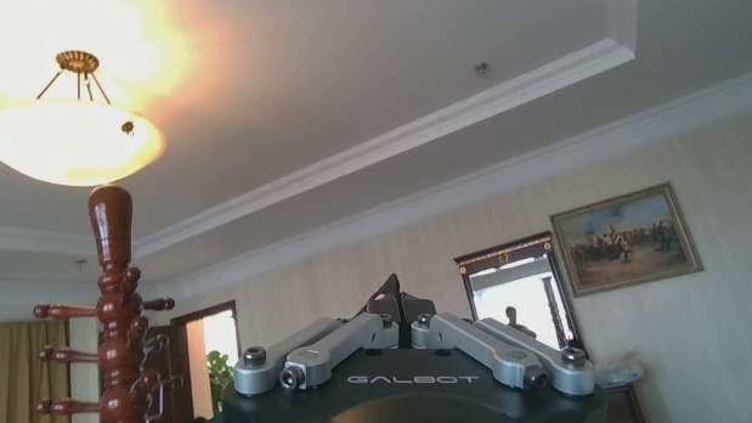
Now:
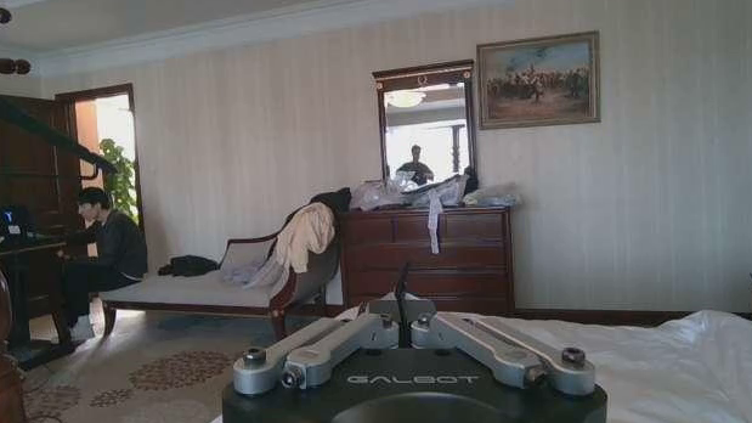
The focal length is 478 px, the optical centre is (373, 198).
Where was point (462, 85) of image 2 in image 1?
[545, 257]
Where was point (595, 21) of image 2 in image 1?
[663, 173]
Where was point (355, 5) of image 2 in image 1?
[425, 199]
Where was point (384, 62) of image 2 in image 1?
[463, 247]
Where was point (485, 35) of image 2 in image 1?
[555, 206]
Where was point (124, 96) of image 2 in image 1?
[228, 312]
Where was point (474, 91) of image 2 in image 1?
[559, 261]
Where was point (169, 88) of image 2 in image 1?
[267, 299]
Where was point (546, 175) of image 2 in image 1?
[662, 336]
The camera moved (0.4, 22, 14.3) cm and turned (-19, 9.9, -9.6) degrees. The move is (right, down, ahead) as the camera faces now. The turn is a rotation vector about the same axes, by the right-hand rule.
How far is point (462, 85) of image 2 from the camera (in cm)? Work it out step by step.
In image 1: (545, 257)
Lens distortion: small
Corrected for the turn = (545, 257) rotated by (19, -9.9, 9.6) degrees = (458, 118)
Parallax in y = 118 - 85 = 33 px
Pixels from centre = 118 - 198 = -80 px
Depth = (focal length * move down - pixels from centre * move ahead) / parallax = (478 * 22 - (-80) * 14.3) / 33 = (10516 - (-1144)) / 33 = 11660 / 33 = 353.3 cm
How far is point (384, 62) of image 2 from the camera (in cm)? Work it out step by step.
In image 1: (463, 247)
Lens distortion: small
Corrected for the turn = (463, 247) rotated by (19, -9.9, 9.6) degrees = (384, 95)
Parallax in y = 95 - 62 = 33 px
Pixels from centre = 95 - 198 = -103 px
Depth = (focal length * move down - pixels from centre * move ahead) / parallax = (478 * 22 - (-103) * 14.3) / 33 = (10516 - (-1472.9)) / 33 = 11988.9 / 33 = 363.3 cm
